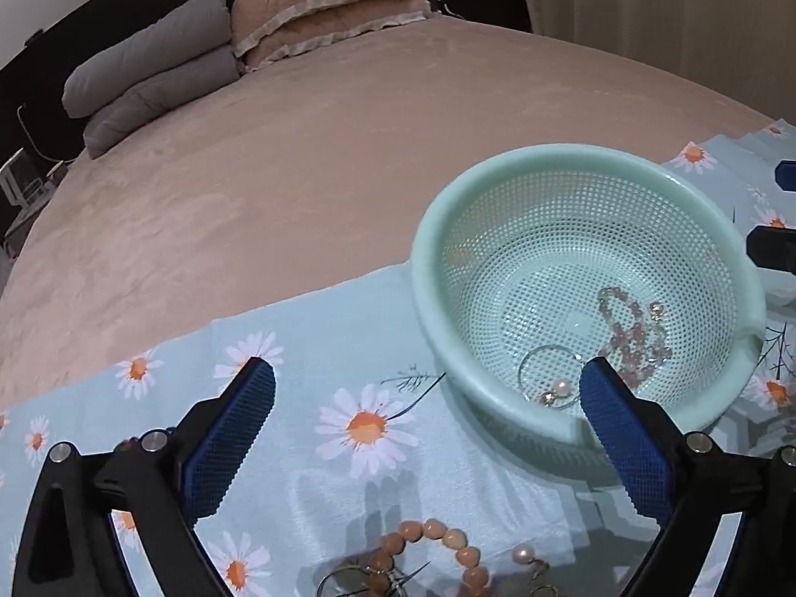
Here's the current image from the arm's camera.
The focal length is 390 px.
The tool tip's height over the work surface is 105 mm.
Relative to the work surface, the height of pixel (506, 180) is 70 mm.
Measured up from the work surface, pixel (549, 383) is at 0 mm.
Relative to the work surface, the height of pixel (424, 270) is 76 mm.
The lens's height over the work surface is 220 mm.
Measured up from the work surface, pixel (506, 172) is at 76 mm.
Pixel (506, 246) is 16 mm above the work surface.
